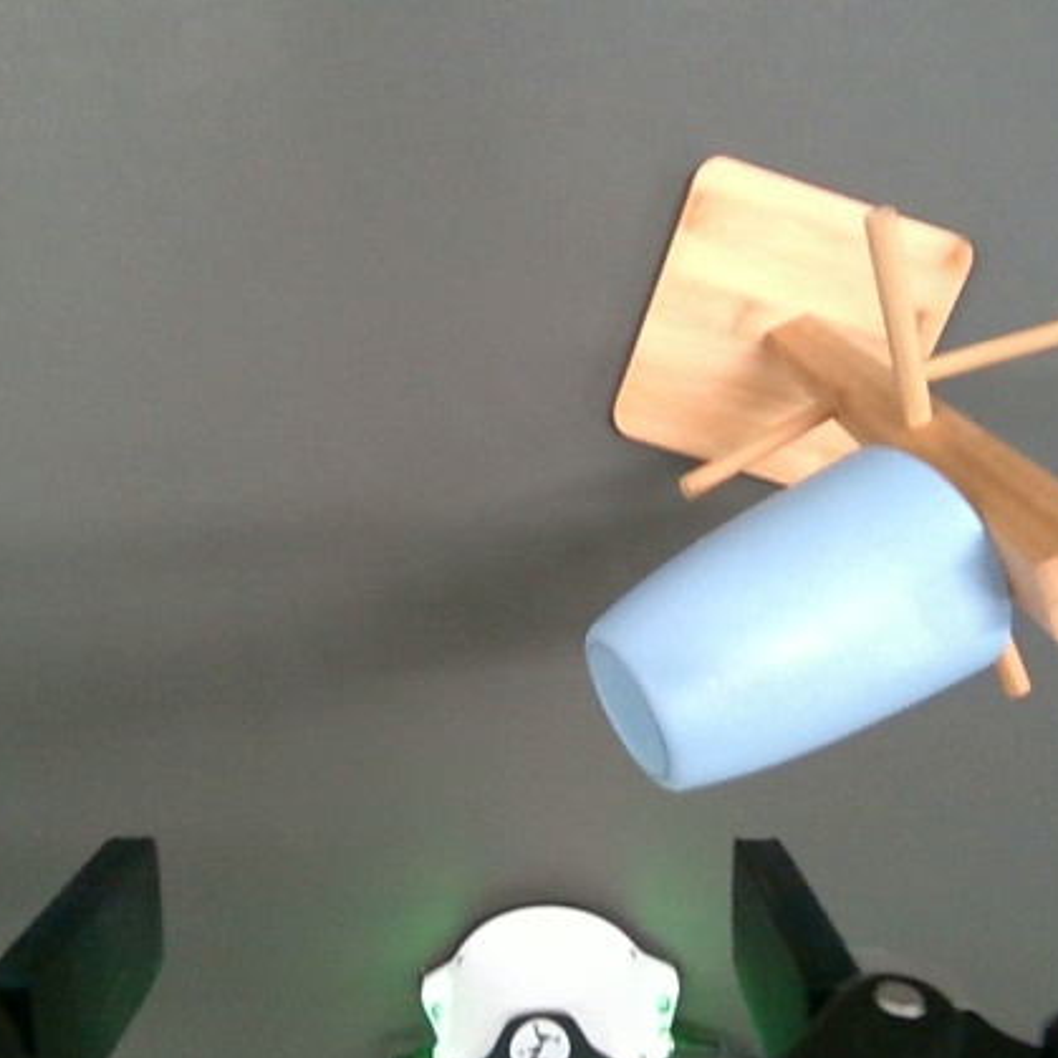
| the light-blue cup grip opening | 6.9 cm. |
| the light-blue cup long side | 11.7 cm. |
